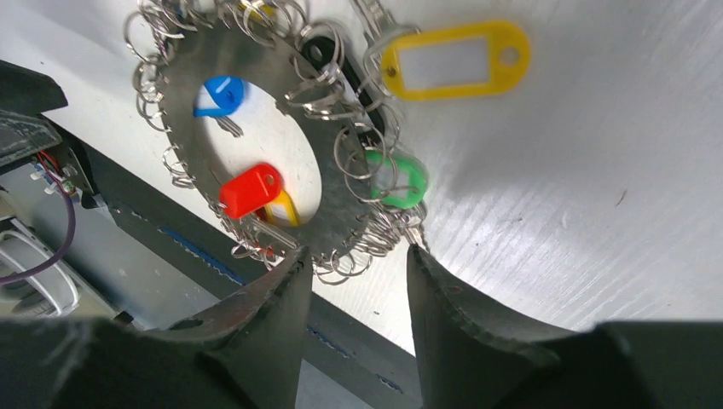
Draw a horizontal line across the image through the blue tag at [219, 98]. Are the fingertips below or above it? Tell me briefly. In the image, the fingertips are below the blue tag at [219, 98].
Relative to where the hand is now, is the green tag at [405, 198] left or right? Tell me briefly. My answer: right.
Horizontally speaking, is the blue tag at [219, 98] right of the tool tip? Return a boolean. false
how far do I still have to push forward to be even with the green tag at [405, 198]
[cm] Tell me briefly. 2.4 centimetres more.
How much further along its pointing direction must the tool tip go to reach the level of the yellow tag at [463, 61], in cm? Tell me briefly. It's 3.1 centimetres.
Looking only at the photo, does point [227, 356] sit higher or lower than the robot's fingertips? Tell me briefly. In the photo, point [227, 356] appears lower than the robot's fingertips.
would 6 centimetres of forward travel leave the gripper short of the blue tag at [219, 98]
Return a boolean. true
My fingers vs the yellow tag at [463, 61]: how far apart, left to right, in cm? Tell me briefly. Approximately 3.4 centimetres to the right.
